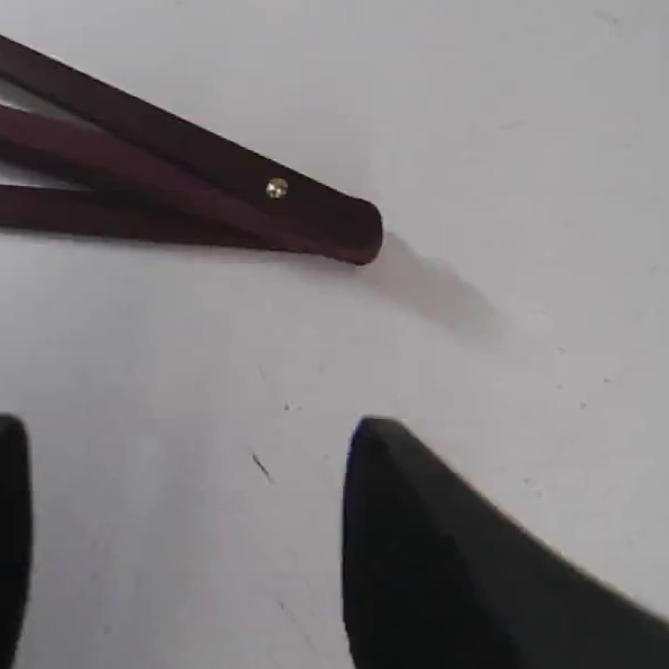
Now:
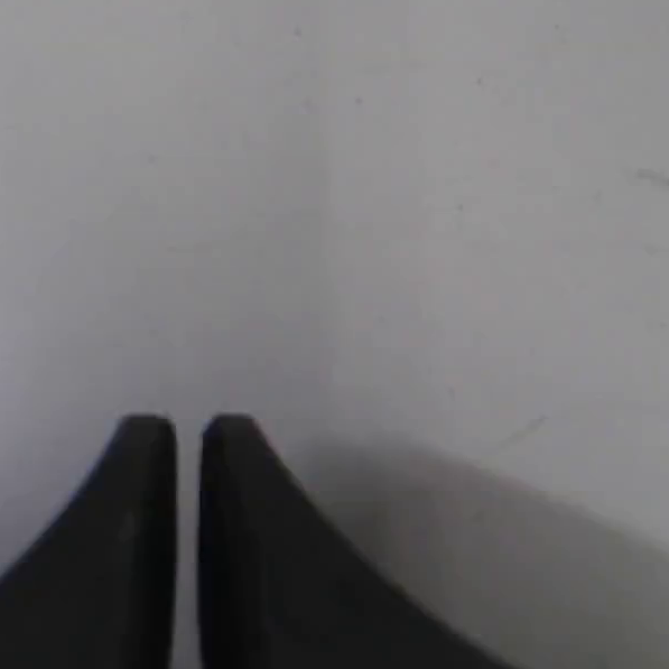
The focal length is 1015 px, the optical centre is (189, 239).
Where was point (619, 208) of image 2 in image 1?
[599, 19]
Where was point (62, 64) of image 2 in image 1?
out of view
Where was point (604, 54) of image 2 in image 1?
out of view
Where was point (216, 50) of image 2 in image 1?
out of view
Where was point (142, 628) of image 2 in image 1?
on the gripper
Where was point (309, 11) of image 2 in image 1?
out of view
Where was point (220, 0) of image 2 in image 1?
out of view
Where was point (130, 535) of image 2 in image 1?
on the gripper
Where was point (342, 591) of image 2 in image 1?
on the gripper
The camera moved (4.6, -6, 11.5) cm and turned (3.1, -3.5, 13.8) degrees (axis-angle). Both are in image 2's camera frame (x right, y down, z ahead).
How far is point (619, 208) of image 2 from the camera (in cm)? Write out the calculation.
Match in image 1: (599, 19)
Lens distortion: small
Without the rotation = (599, 19) rotated by (-3.1, 3.5, -13.8) degrees = (607, -29)
Disparity in y = -29 − 208 = -237 px
Pixels from centre = -29 − 239 = -268 px
Depth = (focal length × move down − pixels from centre × move ahead) ÷ disparity = (1015 × (-6) − (-268) × 11.5) ÷ (-237) = (-6090 − (-3082)) ÷ (-237) = -3008 ÷ (-237) = 12.7 cm
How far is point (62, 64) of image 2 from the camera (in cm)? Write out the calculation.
Match in image 1: out of view, so can't triangulate
Estimated depth ≈ 15.4 cm
